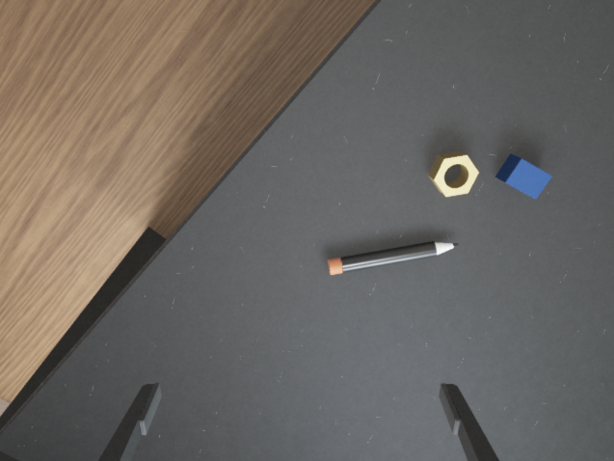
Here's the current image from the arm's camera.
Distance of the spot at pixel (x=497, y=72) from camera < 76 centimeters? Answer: yes
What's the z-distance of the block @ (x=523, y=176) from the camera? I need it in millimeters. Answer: It's 429 millimeters away.
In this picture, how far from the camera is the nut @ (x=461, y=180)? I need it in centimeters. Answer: About 44.1 centimeters from the camera.
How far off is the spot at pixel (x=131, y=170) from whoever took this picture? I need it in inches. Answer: Approximately 45.9 inches.
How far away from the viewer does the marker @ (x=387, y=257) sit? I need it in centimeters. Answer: Its depth is about 46.2 centimeters.
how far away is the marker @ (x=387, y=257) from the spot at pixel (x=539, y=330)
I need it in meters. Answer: Best guess: 0.225 meters.
